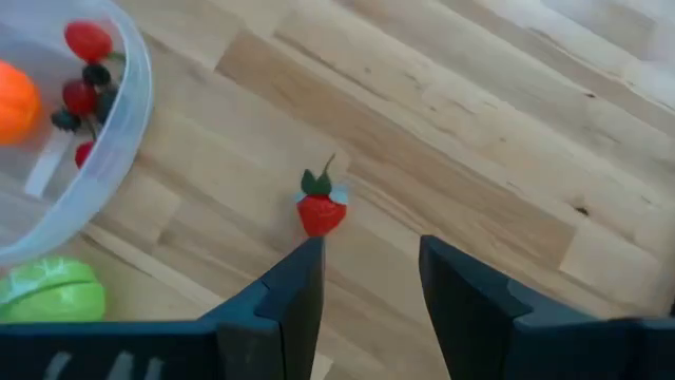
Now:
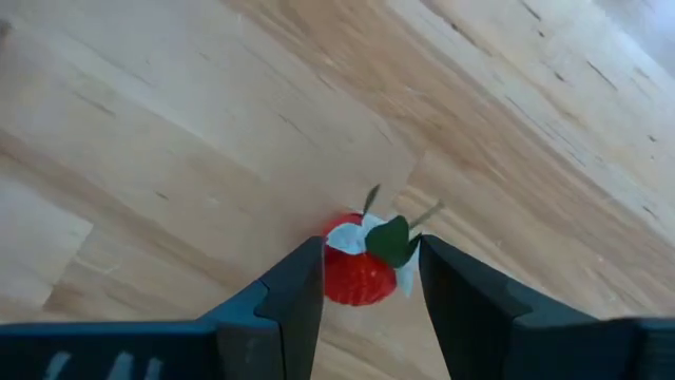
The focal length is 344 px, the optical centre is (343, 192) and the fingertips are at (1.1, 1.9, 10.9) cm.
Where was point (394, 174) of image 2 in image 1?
[339, 166]
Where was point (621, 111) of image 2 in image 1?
[479, 125]
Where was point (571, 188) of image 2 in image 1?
[453, 172]
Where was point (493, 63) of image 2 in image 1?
[391, 105]
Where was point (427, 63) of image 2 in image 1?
[353, 108]
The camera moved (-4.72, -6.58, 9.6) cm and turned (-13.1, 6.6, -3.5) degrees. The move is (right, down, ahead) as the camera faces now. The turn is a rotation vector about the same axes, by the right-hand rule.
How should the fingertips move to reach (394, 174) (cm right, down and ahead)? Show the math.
Same point in image 1: (339, 166)
Lens distortion: small
Without the rotation = (339, 166) rotated by (13.1, -6.6, 3.5) degrees = (302, 82)
Disparity in x = 302 − 394 = -92 px
Pixels from centre = 302 − 343 = -41 px
Depth = (focal length × move right − pixels from centre × move ahead) / disparity = (344 × (-4.72) − (-41) × 9.6) / (-92) = (-1623.68 − (-393.6)) / (-92) = -1230.08 / (-92) = 13.4 cm
Right of the camera = (x − centre x) × depth / focal length = (394 − 343) × 13.4 / 344 = 2.0 cm
Down from the camera = (y − centre y) × depth / focal length = (174 − 192) × 13.4 / 344 = -0.7 cm
Offset = (right, down, depth) − fingertips = (2.0, -0.7, 13.4) − (1.1, 1.9, 10.9) = (0.9, -2.6, 2.5) cm
Between the fingers? no
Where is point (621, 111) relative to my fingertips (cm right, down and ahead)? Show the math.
Same point in image 1: (479, 125)
Lens distortion: small
Without the rotation = (479, 125) rotated by (13.1, -6.6, 3.5) degrees = (449, 50)
Disparity in x = 449 − 621 = -172 px
Pixels from centre = 449 − 343 = 106 px
Depth = (focal length × move right − pixels from centre × move ahead) / disparity = (344 × (-4.72) − 106 × 9.6) / (-172) = (-1623.68 − 1017.6) / (-172) = -2641.28 / (-172) = 15.4 cm
Right of the camera = (x − centre x) × depth / focal length = (621 − 343) × 15.4 / 344 = 12.4 cm
Down from the camera = (y − centre y) × depth / focal length = (111 − 192) × 15.4 / 344 = -3.6 cm
Offset = (right, down, depth) − fingertips = (12.4, -3.6, 15.4) − (1.1, 1.9, 10.9) = (11.3, -5.5, 4.5) cm
Between the fingers? no
